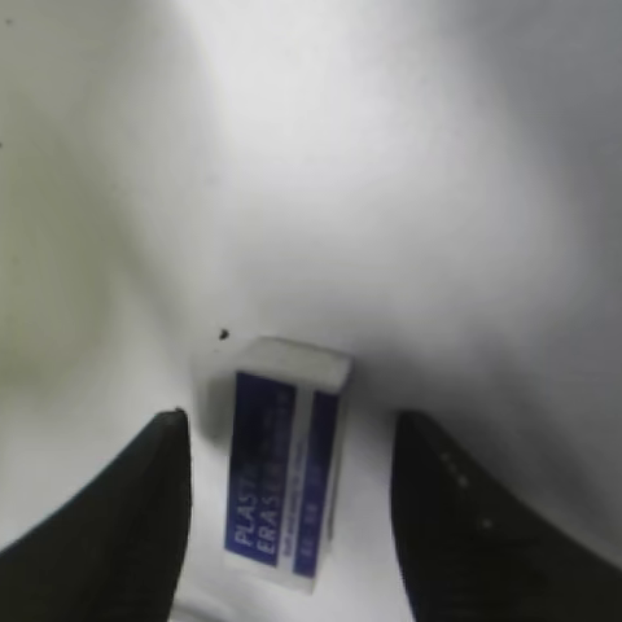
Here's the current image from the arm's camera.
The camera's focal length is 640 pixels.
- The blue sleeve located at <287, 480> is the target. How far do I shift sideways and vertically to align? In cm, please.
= 0.0 left, 0.7 down
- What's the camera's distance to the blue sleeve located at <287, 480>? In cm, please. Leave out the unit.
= 12.5
